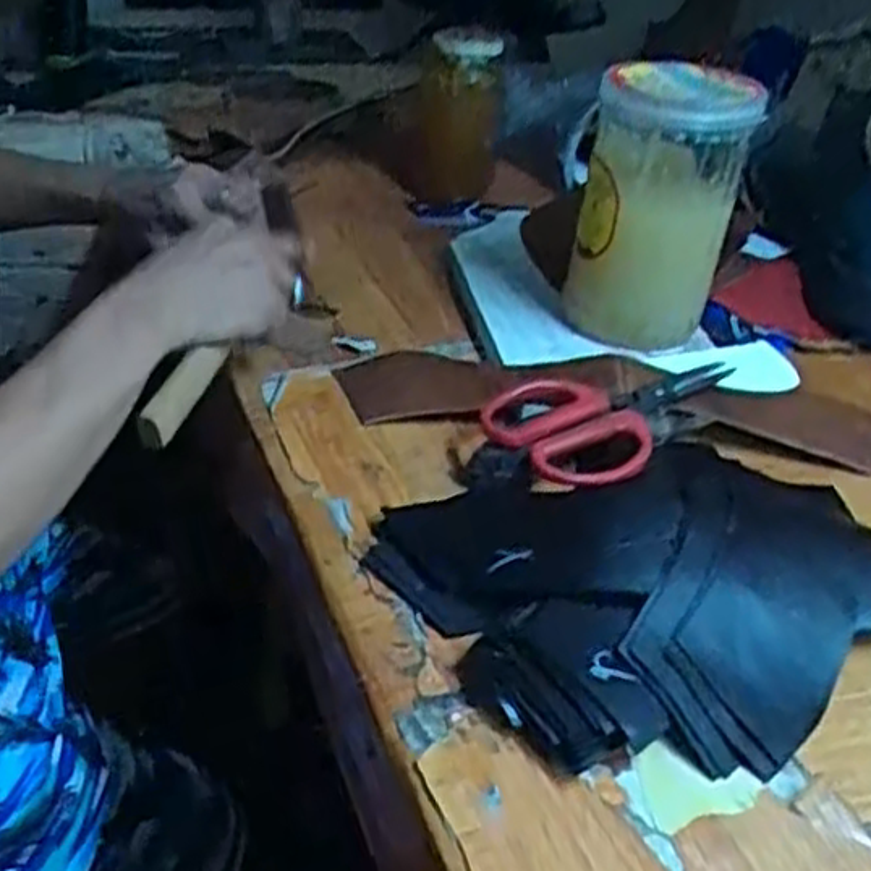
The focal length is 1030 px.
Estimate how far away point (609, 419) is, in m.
0.62
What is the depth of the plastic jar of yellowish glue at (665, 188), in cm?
67.6
